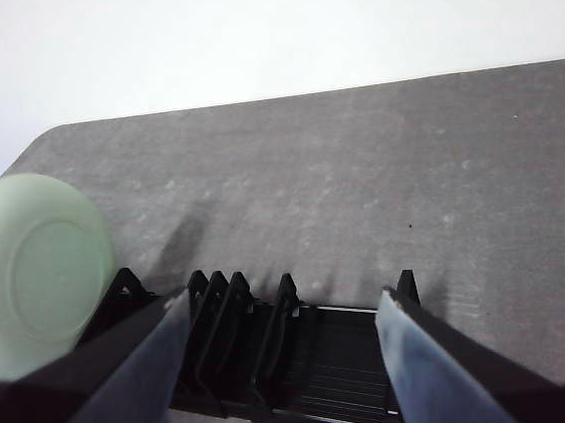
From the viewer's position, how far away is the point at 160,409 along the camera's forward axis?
0.106 m

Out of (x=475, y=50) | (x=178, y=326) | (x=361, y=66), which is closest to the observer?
(x=178, y=326)

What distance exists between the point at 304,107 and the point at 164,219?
0.284 m

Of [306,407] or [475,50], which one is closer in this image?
[306,407]

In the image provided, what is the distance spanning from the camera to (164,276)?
57.3 cm

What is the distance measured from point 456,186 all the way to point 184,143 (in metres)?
0.454

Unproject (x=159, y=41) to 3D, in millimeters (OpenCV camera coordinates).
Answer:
(-209, -288, 769)

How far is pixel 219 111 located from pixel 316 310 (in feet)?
1.576

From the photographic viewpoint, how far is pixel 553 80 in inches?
22.99

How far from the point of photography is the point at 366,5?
2.080ft

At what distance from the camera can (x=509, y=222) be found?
1.522ft

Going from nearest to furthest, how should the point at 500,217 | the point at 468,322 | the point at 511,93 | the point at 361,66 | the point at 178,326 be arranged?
the point at 178,326, the point at 468,322, the point at 500,217, the point at 511,93, the point at 361,66

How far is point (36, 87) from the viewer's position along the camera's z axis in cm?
92.4

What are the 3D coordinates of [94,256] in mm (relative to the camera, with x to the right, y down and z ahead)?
(-183, 44, 443)

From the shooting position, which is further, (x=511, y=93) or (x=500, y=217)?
(x=511, y=93)

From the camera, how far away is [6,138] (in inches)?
42.09

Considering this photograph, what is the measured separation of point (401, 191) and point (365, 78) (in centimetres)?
25.6

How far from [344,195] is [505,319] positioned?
0.234 m

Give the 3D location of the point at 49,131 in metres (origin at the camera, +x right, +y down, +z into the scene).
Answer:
(-0.499, -0.171, 0.977)

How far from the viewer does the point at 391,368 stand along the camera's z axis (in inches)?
4.65

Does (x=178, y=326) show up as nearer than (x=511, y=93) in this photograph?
Yes

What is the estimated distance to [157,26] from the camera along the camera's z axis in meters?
0.748
